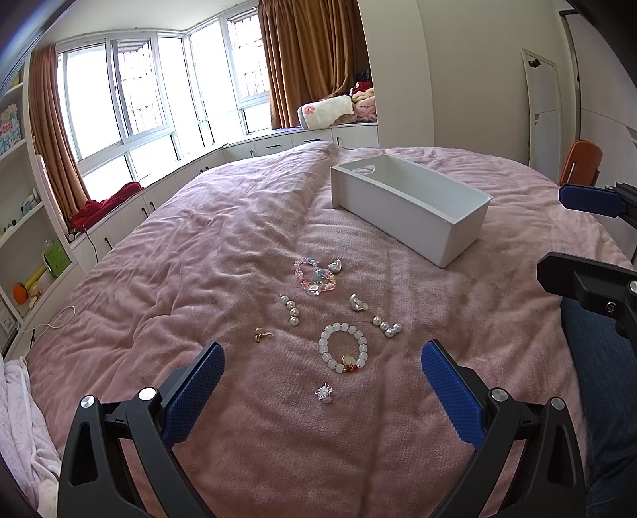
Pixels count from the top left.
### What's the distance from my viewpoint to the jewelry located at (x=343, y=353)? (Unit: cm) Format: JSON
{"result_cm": 28.4}

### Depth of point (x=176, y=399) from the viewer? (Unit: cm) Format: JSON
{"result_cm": 6.5}

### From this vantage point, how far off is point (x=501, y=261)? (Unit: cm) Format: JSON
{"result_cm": 37.0}

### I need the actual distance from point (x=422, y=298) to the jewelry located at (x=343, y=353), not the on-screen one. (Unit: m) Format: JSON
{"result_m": 0.143}

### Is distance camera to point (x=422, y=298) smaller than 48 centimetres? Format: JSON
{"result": true}

